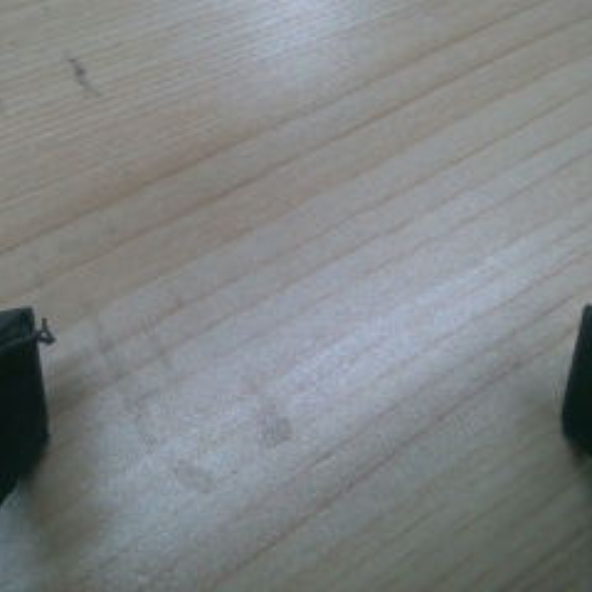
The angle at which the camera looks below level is 64 deg.
